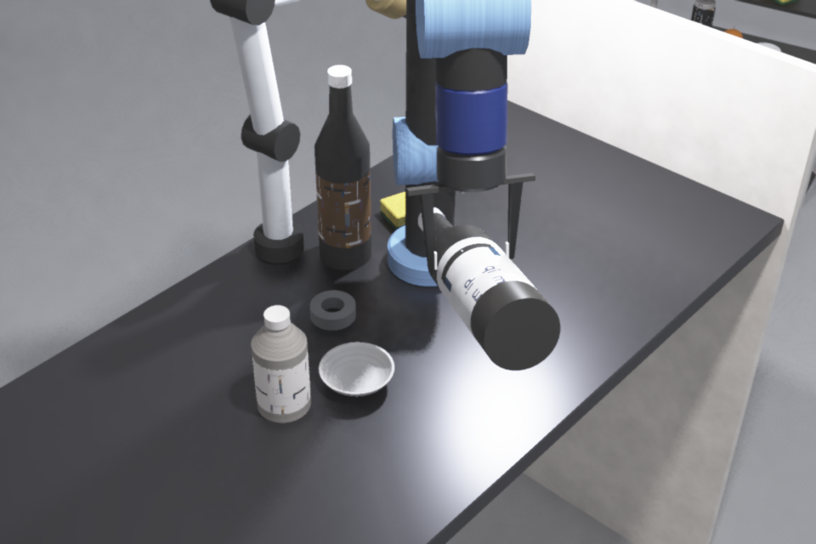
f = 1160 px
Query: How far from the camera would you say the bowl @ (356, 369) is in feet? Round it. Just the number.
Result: 5
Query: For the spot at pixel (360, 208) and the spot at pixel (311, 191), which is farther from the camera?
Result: spot at pixel (311, 191)
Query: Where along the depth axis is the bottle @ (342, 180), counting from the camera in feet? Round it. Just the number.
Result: 5
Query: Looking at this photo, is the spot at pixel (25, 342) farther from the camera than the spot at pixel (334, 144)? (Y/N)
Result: Y.
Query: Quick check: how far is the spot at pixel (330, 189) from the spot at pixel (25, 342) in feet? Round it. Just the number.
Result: 5
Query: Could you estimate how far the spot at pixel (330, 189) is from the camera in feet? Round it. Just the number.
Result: 5
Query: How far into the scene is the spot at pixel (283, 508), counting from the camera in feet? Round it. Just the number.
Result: 4
